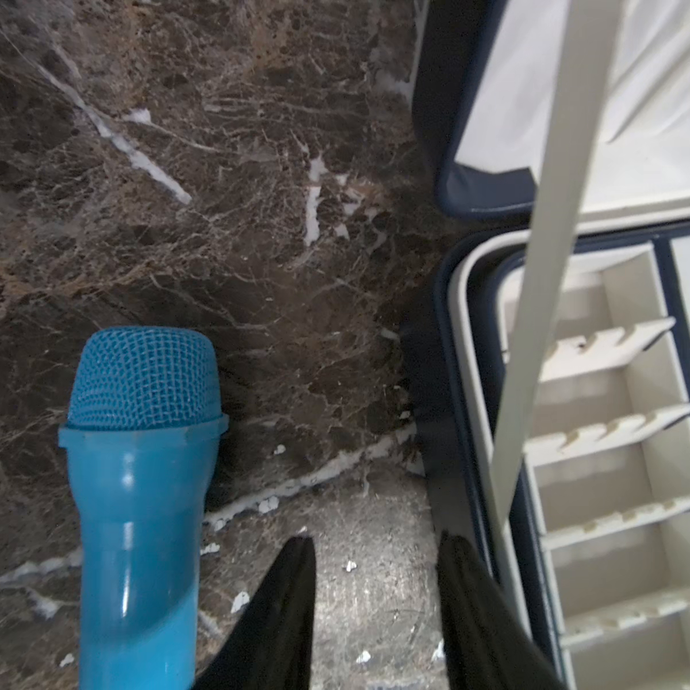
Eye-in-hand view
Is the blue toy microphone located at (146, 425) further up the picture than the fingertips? Yes.
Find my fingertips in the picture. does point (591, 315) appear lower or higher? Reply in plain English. Point (591, 315) is higher in the picture.
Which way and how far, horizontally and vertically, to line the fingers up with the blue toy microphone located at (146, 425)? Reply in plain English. 69 millimetres to the left and 13 millimetres up.
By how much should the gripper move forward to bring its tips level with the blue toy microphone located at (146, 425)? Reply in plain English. 30 millimetres.
